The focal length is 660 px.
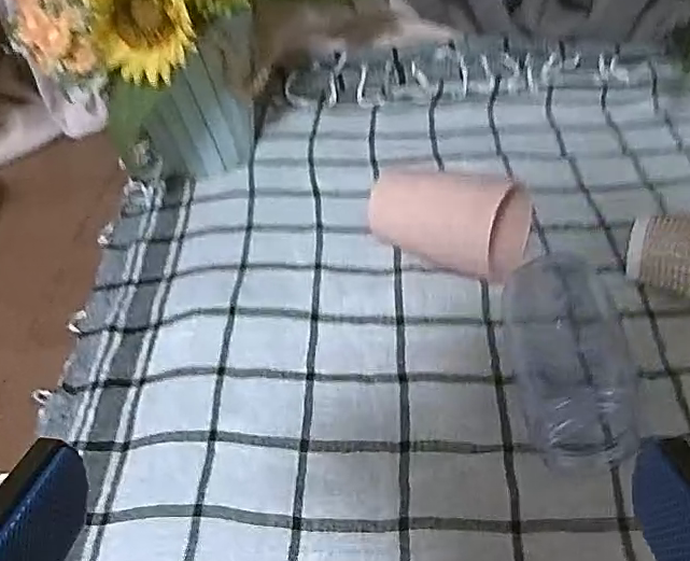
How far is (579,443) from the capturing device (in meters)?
0.358

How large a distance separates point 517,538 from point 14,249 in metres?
0.528

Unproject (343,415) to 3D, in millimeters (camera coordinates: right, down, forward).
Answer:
(-1, 83, 403)

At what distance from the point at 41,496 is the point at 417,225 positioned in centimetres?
39.6

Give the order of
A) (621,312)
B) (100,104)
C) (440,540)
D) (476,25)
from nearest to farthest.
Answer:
1. (440,540)
2. (621,312)
3. (476,25)
4. (100,104)

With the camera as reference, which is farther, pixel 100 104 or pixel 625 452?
pixel 100 104

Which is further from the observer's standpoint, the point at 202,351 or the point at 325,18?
the point at 325,18

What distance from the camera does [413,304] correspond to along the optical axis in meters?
0.469

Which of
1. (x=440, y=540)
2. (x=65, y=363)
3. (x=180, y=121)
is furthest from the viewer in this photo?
(x=180, y=121)

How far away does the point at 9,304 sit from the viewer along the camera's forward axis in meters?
0.535

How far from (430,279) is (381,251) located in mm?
51

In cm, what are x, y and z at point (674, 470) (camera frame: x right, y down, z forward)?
(5.2, 3.1, 9.3)

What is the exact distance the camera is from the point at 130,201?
0.621 metres

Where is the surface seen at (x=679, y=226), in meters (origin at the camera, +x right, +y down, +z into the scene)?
(0.228, -0.035, 0.410)

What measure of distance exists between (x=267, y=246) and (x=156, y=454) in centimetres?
20.5

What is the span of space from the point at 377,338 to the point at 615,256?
0.643ft

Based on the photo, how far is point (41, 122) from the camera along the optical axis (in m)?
0.757

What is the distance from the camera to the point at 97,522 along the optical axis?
14.22 inches

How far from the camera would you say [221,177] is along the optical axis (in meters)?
0.629

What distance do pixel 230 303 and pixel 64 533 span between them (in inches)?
15.48

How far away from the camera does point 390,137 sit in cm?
64.5

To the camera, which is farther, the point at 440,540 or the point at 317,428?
the point at 317,428

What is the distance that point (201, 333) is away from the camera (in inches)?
18.51
